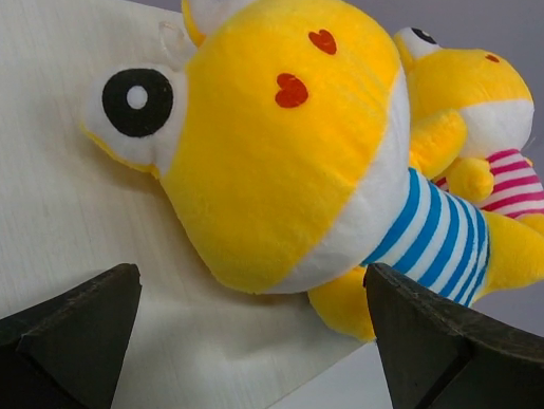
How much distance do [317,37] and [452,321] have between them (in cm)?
9.8

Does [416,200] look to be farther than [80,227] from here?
Yes

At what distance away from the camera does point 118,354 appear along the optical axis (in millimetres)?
126

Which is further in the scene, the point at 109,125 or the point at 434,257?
the point at 434,257

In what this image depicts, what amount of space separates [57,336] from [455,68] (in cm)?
30.2

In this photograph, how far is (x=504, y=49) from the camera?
1.653 ft

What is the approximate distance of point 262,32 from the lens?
13.4cm

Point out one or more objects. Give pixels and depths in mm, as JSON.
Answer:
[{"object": "blue-striped toy", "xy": [286, 133], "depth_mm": 131}]

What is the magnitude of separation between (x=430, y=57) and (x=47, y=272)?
0.289 meters

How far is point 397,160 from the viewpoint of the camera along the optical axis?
0.150 metres

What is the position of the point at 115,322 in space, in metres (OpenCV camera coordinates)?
(-0.048, 0.036, 0.124)

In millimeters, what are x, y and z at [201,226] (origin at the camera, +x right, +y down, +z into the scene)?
(-26, 8, 149)

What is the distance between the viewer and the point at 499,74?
0.299m

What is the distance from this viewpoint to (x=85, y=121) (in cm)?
14.4

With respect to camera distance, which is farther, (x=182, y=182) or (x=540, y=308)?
(x=540, y=308)

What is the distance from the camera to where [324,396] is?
62.6cm

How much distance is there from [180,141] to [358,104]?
0.198 ft

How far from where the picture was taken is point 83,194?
15.2cm
